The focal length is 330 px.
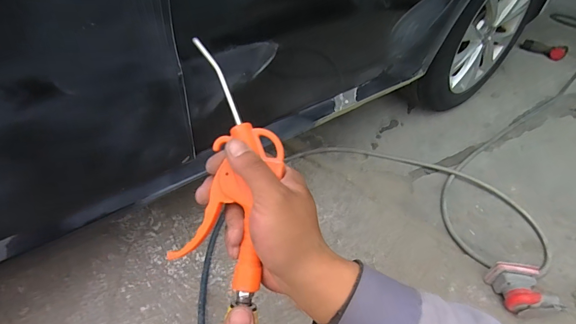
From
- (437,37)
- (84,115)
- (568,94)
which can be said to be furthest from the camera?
(568,94)

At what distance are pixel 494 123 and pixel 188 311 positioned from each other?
4.212 ft

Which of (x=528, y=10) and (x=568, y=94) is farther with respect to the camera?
(x=568, y=94)

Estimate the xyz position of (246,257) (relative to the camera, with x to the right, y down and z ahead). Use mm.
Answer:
(-34, 79, 275)

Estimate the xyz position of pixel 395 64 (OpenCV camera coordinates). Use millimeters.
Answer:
(280, -255, 868)

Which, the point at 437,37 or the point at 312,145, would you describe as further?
the point at 312,145

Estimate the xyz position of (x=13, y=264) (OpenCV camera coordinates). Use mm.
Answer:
(-619, 232, 750)

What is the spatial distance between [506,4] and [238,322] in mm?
1336

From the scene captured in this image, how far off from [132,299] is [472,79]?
1365mm

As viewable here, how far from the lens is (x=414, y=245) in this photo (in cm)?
88.5

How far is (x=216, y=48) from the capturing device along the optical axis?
48.2cm

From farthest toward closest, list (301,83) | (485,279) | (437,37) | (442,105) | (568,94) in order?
(568,94), (442,105), (301,83), (437,37), (485,279)

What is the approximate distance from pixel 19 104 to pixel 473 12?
1.107m

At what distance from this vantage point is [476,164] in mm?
1152

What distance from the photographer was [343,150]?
1.155 m

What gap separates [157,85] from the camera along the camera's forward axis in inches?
17.64

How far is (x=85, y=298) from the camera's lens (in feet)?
2.310

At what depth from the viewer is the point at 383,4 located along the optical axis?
669 mm

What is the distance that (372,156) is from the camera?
114.0 cm

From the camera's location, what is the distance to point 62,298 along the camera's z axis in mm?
702

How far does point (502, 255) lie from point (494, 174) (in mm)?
319

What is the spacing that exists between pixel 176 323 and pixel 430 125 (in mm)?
1109

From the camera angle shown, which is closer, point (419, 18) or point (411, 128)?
point (419, 18)
